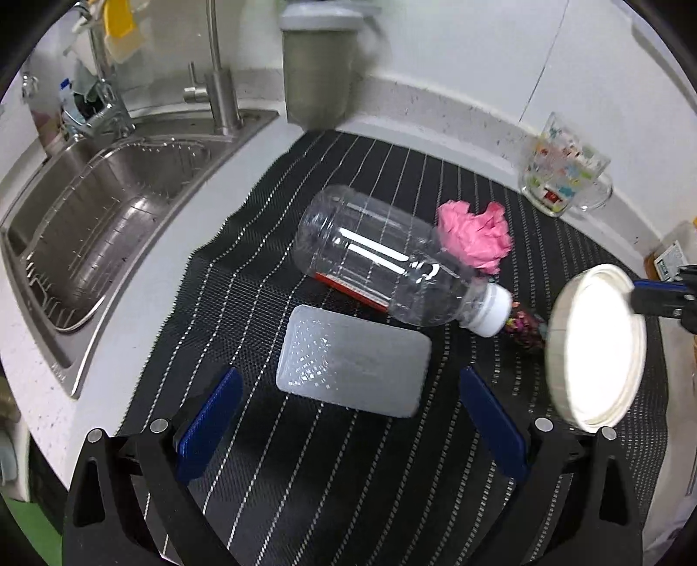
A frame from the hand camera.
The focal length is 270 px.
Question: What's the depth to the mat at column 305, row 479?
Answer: Roughly 122 mm.

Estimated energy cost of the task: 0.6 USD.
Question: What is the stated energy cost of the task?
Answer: 0.6 USD

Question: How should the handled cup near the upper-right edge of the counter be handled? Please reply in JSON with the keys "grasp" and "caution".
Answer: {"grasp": "Hold it gently by the handle or around its body.", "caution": "Avoid excessive force and do not knock it against the wall, as it may be breakable."}

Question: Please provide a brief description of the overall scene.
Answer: The photo shows a kitchen counter on which a dark striped mat has been laid beside a metal sink. Several items rest on the mat, including a clear plastic bottle, a crumpled pink item, a pale rectangular object and a white round container. Parts of grippers with blue pads are visible at the bottom and right edges.

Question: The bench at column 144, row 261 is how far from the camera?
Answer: Roughly 176 mm.

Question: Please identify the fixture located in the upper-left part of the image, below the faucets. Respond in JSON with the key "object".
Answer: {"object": "stainless steel sink"}

